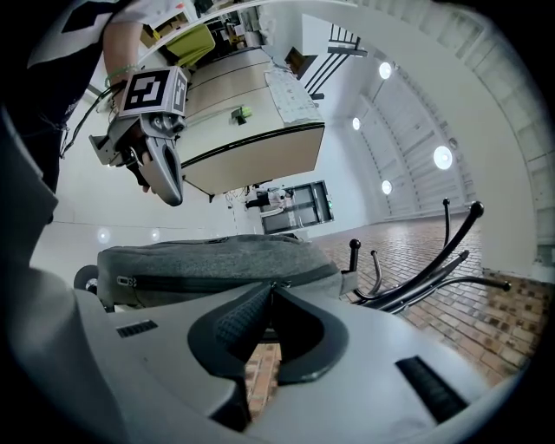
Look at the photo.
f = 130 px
What's the distance between the backpack @ (209,259) and the spot at pixel (291,253)?
A: 158 millimeters B: 81 millimeters
Answer: B
Depth to the backpack @ (209,259), please.
A: 217 millimeters B: 410 millimeters C: 115 millimeters D: 777 millimeters
Answer: C
What depth does the camera see the spot at pixel (298,101) at?
A: 1871 millimeters B: 599 millimeters C: 1059 millimeters
Answer: C
